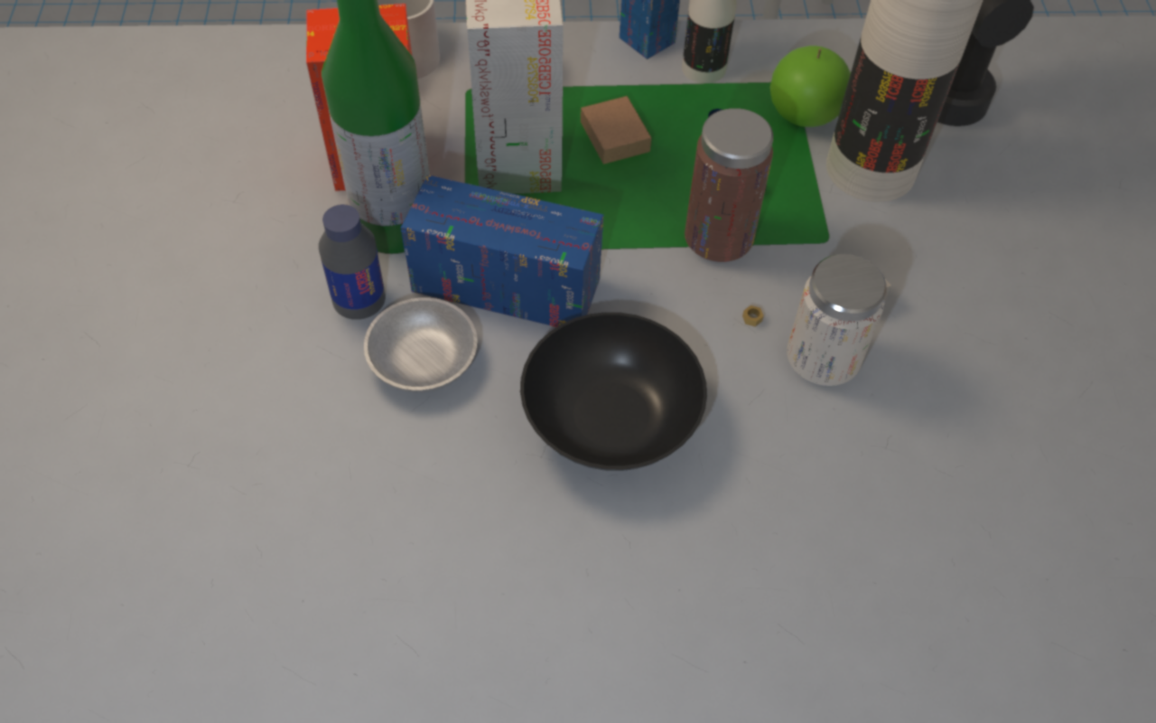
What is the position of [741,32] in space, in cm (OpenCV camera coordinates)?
(17.6, -35.6, 125.0)

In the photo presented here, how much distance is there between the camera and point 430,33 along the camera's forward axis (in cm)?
116.7

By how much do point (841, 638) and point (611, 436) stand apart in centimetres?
24.0

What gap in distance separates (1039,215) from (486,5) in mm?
563

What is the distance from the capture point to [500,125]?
103.3 centimetres

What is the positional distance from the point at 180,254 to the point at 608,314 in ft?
1.33

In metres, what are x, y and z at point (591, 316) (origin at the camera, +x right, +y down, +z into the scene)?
(0.011, -0.038, 0.974)

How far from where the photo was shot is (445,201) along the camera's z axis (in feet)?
3.23

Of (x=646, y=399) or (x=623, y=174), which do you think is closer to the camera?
(x=646, y=399)

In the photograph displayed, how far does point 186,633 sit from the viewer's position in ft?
2.81

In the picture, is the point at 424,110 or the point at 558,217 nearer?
the point at 558,217

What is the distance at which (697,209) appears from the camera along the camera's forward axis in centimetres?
102.1

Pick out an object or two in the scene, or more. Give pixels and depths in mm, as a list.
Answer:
- bowl (613,390): 981 mm
- bottle (350,264): 961 mm

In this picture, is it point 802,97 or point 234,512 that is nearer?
point 234,512

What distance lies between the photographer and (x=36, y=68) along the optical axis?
3.926ft

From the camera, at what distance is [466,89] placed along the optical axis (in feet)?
3.91

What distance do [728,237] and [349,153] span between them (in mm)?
337

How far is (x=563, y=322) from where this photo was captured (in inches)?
39.87
